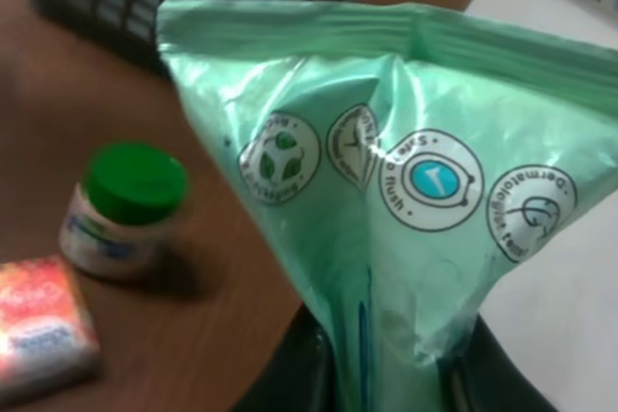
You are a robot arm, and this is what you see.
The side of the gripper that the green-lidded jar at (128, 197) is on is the left.
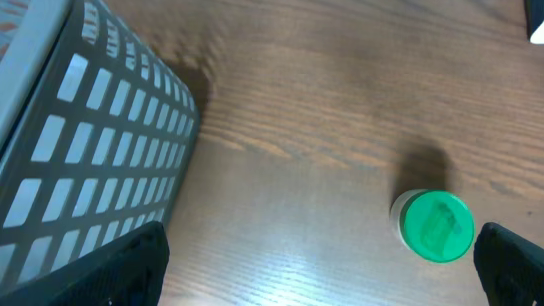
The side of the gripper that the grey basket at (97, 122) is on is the left.
